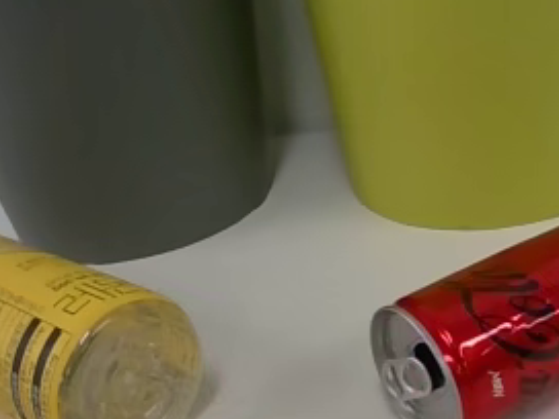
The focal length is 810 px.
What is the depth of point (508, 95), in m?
0.380
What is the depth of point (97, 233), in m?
0.432
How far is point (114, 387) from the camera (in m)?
0.279
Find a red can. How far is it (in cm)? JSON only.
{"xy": [461, 356], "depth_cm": 25.4}
